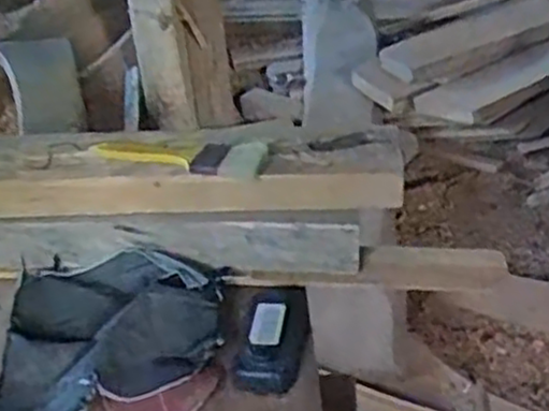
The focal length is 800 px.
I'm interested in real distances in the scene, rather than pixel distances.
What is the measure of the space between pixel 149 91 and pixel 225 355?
1983 mm

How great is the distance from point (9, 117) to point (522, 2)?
1623 millimetres

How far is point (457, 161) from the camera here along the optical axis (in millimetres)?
2204

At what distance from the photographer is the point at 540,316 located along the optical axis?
1.71 m

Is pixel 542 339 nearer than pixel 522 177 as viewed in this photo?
Yes

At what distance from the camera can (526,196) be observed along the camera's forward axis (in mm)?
2005

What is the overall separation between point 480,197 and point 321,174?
1414 millimetres

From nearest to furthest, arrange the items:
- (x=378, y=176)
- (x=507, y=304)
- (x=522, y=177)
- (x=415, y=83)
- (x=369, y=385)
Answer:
1. (x=378, y=176)
2. (x=369, y=385)
3. (x=507, y=304)
4. (x=522, y=177)
5. (x=415, y=83)

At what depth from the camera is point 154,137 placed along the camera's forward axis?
2.642 feet

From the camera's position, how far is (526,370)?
1607mm

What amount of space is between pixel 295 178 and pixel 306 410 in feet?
0.72

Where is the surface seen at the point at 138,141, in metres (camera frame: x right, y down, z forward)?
(-0.136, -0.064, 0.801)

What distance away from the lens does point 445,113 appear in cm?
226.2

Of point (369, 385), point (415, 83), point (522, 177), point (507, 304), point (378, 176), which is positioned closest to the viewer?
point (378, 176)

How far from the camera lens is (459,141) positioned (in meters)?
2.23

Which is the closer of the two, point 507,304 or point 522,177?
point 507,304

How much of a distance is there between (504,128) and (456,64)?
10.25 inches

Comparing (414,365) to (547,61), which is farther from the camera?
(547,61)

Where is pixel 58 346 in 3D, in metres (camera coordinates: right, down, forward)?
(-0.183, 0.119, 0.688)

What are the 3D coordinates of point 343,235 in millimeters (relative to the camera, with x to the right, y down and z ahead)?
(63, 28, 736)

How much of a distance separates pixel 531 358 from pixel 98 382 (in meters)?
1.23

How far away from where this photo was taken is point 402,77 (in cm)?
235.6

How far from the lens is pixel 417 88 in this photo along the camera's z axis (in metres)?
2.28
